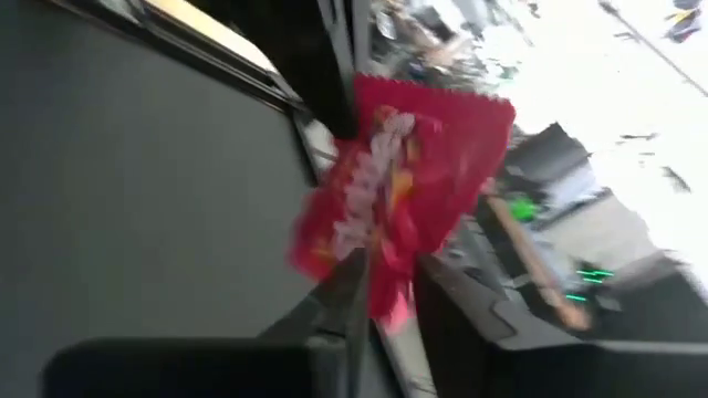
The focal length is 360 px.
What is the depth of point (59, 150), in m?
0.311
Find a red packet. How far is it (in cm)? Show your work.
Location: (392, 199)
Edge pixels: (333, 166), (458, 217)
Apparent span = √((458 - 333)² + (217 - 166)²) = 135 px
Physical span ≈ 4.4 cm
Depth = focal length · physical span / apparent span = 360 · 4.4 / 135 = 11.7 cm
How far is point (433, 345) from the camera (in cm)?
8.2
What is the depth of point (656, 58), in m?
2.911
